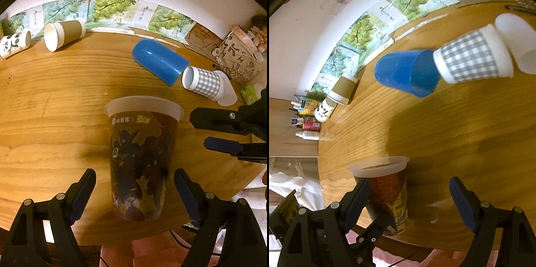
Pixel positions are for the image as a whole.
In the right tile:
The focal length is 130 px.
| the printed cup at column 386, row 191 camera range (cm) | 13.0 |
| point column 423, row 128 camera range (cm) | 18.6 |
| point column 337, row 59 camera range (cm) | 36.3 |
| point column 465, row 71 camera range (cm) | 11.5 |
